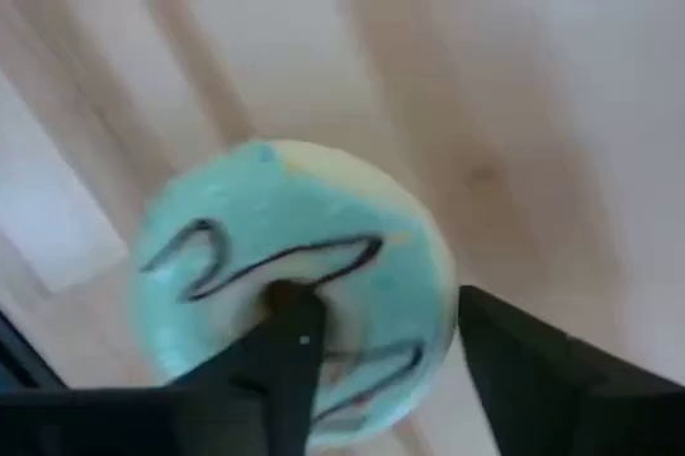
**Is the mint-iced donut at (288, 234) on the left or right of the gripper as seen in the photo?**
Left.

